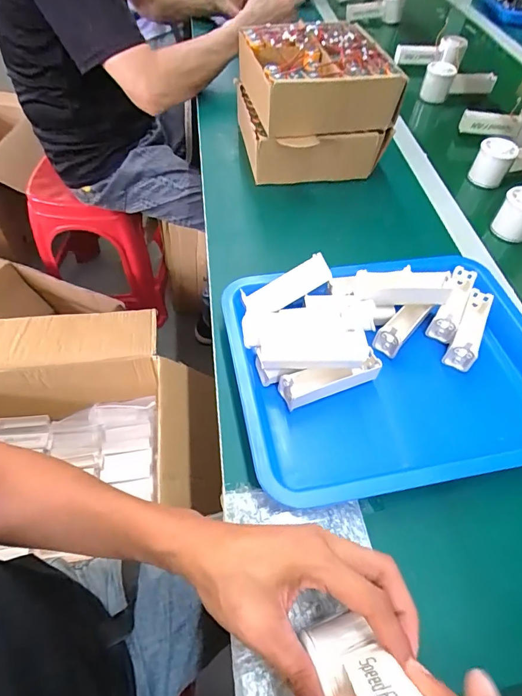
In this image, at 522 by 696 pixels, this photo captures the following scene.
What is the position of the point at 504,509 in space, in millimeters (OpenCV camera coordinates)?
(234, 156, 403)

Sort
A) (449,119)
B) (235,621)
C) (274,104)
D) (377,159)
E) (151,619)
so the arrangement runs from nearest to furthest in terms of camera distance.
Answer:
1. (235,621)
2. (151,619)
3. (274,104)
4. (377,159)
5. (449,119)

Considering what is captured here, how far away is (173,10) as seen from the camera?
1.24 metres

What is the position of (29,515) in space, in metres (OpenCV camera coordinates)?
(-0.180, 0.130, 0.326)

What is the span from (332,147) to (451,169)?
1.340 ft

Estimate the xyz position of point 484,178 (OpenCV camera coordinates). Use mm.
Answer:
(390, -296, 731)

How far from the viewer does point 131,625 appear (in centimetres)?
44.0

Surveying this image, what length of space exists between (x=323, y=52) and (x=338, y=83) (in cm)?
6.6

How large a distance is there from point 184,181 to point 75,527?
0.88 m

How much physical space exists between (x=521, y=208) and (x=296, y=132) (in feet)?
1.13

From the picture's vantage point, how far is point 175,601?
482 mm

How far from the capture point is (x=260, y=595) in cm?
26.2

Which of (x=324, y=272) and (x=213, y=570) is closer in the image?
(x=213, y=570)

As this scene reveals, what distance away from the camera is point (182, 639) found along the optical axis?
18.79 inches

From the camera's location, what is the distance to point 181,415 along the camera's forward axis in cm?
90.2

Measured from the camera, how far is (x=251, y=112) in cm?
64.5

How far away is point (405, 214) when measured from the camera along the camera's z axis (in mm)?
689

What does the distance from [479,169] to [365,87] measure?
27.9 centimetres

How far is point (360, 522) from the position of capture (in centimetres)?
36.0

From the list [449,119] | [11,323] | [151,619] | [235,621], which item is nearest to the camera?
[235,621]

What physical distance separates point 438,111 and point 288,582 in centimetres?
107.4

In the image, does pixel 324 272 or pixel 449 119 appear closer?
pixel 324 272

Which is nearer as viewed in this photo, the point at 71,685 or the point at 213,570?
the point at 213,570
